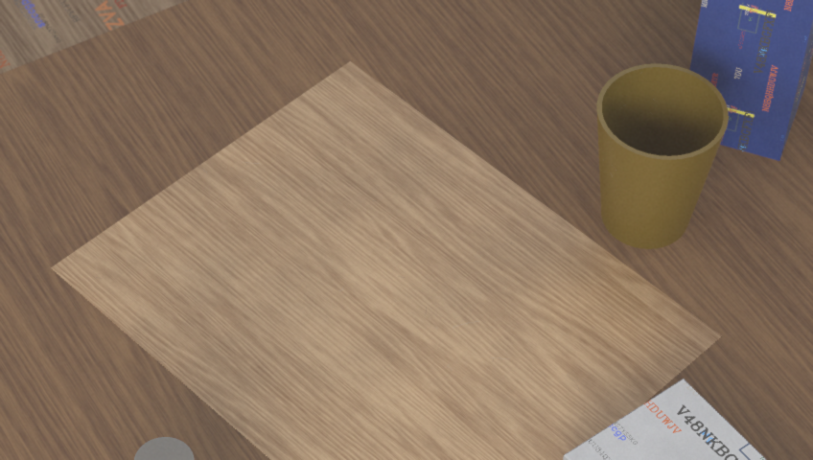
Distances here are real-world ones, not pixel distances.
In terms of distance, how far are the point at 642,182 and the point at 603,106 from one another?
5.4 centimetres

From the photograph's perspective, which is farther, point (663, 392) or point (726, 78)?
point (726, 78)

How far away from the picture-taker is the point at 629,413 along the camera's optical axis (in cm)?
128.3

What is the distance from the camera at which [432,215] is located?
56.27 inches

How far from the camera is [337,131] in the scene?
147.4 centimetres

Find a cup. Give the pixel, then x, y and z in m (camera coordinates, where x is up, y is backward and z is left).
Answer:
(657, 126), at (0.066, -1.415, -0.159)

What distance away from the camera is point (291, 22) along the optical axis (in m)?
1.539

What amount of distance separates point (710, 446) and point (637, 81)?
248mm

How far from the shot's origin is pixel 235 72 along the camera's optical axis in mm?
1507

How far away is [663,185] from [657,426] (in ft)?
0.530

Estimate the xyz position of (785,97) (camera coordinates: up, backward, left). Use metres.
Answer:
(0.085, -1.424, -0.242)

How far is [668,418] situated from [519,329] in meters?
0.131

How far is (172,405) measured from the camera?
132.8 cm

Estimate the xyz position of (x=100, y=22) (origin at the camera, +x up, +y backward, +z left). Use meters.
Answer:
(0.244, -2.625, 0.361)

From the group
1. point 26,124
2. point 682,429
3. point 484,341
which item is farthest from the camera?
point 26,124

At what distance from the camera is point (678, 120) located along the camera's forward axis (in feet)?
4.615

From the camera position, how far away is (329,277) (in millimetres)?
1394

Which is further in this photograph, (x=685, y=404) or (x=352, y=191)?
(x=352, y=191)
